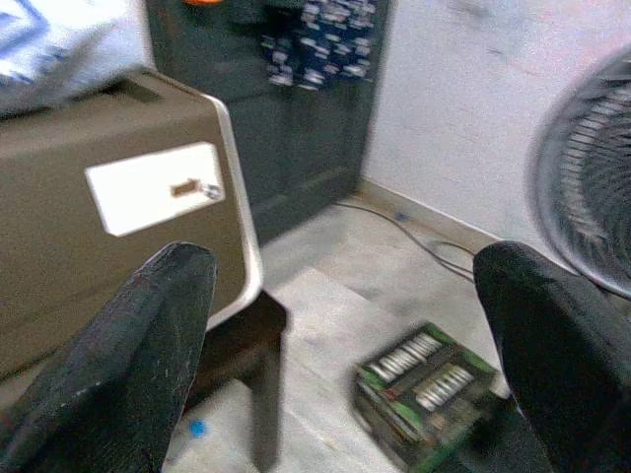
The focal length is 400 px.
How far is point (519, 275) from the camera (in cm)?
8.3
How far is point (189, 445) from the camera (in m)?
0.763
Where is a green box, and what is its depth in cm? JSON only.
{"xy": [420, 379], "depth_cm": 76.4}
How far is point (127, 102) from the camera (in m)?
0.319
